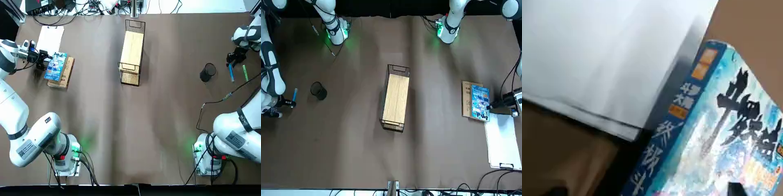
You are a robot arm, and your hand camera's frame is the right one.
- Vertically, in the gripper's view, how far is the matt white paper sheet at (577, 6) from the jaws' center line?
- Up: 9.3 cm
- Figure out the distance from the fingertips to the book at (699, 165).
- 3.1 cm
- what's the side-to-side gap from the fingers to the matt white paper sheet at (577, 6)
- Left: 2.7 cm
